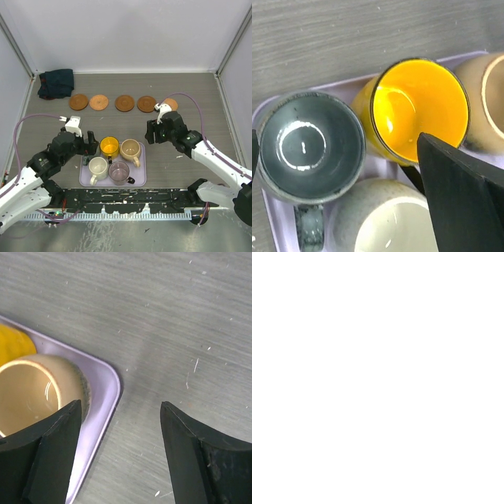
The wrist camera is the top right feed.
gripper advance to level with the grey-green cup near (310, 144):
64 mm.
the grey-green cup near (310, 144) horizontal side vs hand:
Left.
